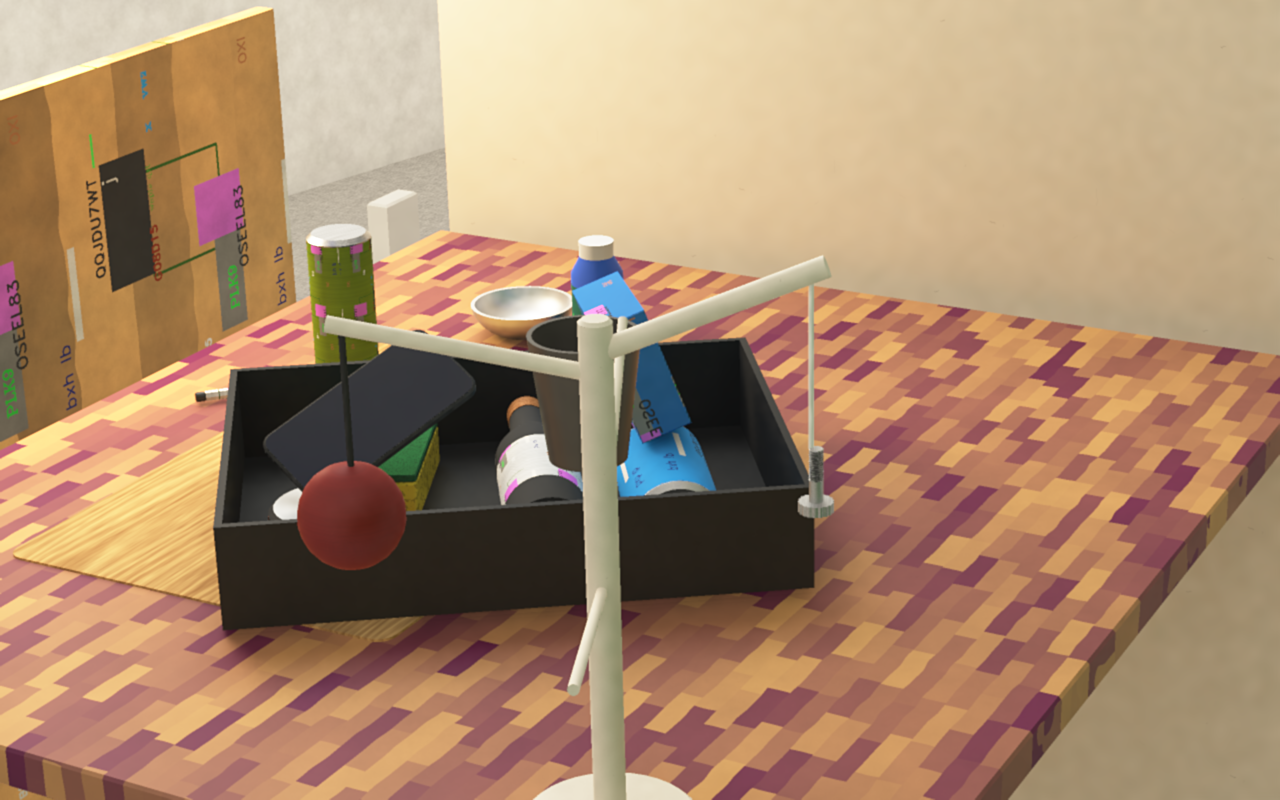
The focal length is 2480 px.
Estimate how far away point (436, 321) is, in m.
2.227
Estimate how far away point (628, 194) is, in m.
2.400
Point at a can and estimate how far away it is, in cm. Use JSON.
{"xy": [341, 288], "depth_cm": 201.8}
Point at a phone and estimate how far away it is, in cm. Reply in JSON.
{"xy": [379, 412], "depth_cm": 177.8}
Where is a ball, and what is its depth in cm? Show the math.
Location: (351, 515)
Opposite edges: (297, 515), (405, 515)
Size in pixels = 405 - 297 = 108 px
True size ≈ 5.7 cm
Depth = focal length × true size / size in pixels = 2480 × 5.7 / 108 = 130.9 cm
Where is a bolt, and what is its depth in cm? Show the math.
Location: (816, 497)
Opposite edges: (816, 446), (816, 517)
Size in pixels = 517 - 446 = 71 px
True size ≈ 3.8 cm
Depth = focal length × true size / size in pixels = 2480 × 3.8 / 71 = 132.7 cm
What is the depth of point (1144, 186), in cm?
214.1
